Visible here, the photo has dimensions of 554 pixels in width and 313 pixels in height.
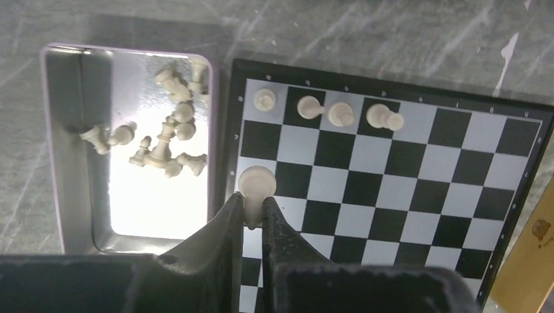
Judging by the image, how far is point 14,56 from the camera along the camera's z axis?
0.250 meters

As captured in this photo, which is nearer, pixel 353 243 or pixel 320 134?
pixel 320 134

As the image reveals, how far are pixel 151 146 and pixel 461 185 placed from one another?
0.279 metres

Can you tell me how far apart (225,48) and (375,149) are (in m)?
0.152

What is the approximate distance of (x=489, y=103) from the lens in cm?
26.6

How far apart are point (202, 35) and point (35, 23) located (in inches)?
5.24

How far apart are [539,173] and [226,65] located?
0.311m

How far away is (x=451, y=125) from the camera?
0.884ft

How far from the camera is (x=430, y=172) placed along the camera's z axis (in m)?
0.279

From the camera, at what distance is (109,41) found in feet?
0.824

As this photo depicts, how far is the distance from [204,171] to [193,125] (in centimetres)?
4.3

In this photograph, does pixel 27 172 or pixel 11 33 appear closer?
pixel 11 33

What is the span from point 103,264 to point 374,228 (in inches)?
11.23

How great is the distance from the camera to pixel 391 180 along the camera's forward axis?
279 mm

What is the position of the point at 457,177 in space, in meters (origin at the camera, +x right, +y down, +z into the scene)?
(0.161, 0.019, 0.283)

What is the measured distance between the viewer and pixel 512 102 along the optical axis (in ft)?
0.883

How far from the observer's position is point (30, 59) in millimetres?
251

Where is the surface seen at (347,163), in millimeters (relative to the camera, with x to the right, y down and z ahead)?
(60, 6, 273)

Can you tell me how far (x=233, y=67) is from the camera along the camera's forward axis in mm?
247

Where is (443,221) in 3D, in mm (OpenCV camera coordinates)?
(154, 60, 293)
